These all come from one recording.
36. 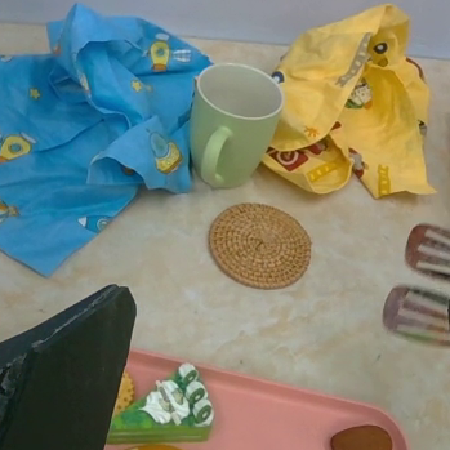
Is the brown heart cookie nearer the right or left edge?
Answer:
right
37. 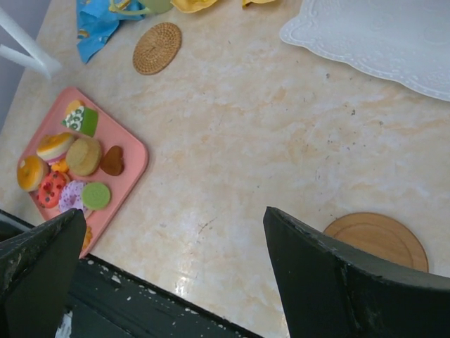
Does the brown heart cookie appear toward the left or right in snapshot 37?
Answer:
left
